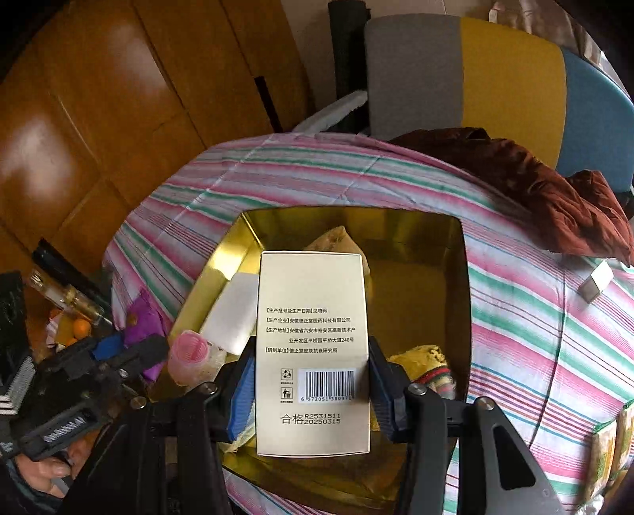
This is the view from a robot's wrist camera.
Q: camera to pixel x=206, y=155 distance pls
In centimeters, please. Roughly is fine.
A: Around 68 cm.
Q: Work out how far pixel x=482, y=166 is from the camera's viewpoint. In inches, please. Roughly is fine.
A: Roughly 12 in from the viewpoint.
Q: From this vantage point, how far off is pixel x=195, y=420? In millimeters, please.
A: Pixel x=195, y=420 sits about 61 mm away.
